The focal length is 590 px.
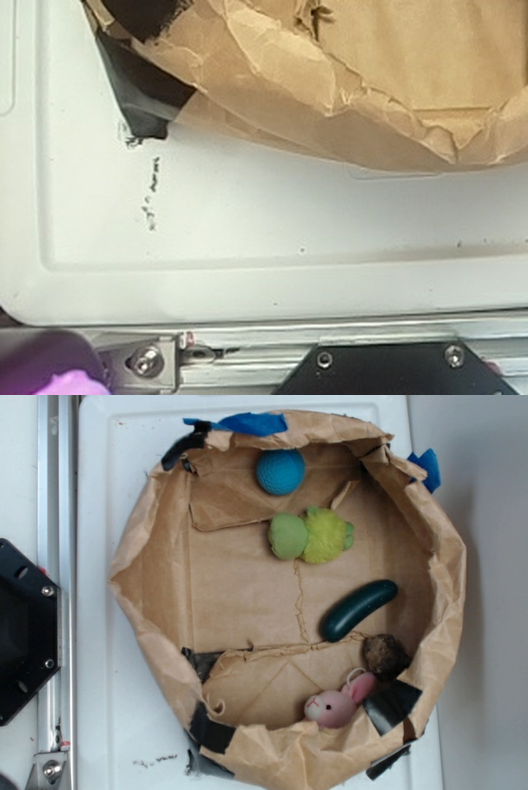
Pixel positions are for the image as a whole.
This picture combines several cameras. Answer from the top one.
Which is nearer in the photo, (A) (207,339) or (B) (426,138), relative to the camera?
(B) (426,138)

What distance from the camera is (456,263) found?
28.9 centimetres

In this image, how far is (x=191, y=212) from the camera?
30.6 centimetres

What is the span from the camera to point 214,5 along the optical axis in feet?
0.582

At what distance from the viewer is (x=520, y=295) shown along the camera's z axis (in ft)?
0.931

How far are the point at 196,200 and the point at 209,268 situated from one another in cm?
3.6

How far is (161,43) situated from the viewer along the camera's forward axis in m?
0.190

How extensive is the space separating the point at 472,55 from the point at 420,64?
0.026 metres

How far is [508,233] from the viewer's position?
28.7 centimetres

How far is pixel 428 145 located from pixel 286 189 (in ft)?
0.457

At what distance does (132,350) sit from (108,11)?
0.592 ft

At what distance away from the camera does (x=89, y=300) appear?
1.019 feet

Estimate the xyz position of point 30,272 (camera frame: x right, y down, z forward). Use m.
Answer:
(-0.123, 0.040, 0.316)

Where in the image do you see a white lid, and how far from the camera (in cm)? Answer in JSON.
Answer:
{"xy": [393, 240], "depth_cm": 29.3}

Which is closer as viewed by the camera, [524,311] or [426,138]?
[426,138]

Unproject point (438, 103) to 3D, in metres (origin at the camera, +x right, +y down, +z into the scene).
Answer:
(0.085, -0.046, 0.278)

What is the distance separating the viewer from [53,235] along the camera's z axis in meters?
0.316
